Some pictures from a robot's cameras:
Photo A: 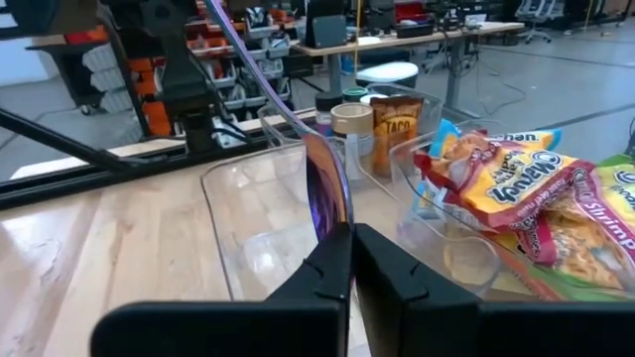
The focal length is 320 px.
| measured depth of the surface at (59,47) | 10.0 feet |
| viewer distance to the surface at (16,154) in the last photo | 9.1 feet |
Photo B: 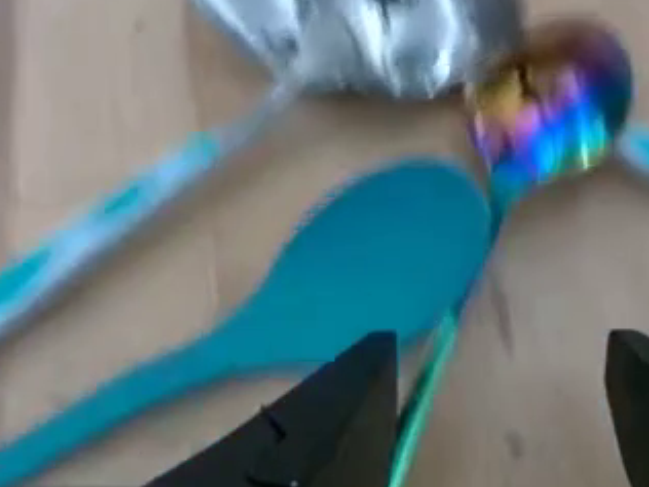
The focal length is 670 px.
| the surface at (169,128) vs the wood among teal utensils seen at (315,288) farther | The surface at (169,128) |
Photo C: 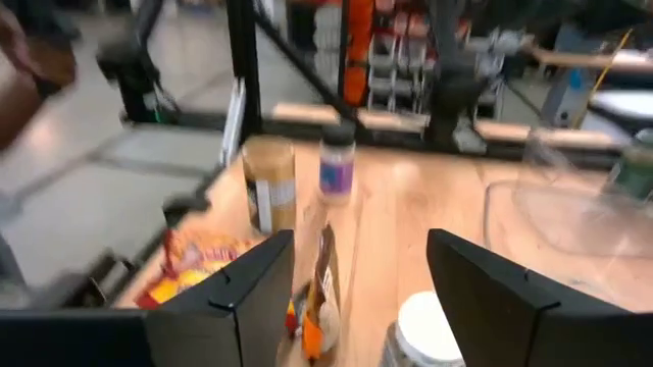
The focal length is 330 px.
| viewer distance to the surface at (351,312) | 1.1 feet |
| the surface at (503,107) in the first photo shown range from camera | 9.8 feet |
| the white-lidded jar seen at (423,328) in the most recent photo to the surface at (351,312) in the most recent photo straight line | 0.5 feet |
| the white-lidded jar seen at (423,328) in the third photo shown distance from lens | 0.6 feet |
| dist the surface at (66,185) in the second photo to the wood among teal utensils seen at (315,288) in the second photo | 0.2 feet |
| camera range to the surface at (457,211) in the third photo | 1.5 feet |
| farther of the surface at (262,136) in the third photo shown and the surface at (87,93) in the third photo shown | The surface at (87,93) in the third photo shown |
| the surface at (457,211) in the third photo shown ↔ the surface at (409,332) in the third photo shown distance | 1.0 feet |
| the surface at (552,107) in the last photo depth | 7.9 feet |
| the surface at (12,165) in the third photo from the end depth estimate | 8.4 feet |
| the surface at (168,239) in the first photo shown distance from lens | 1.4 feet |
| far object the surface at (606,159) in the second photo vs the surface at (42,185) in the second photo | The surface at (42,185) in the second photo |
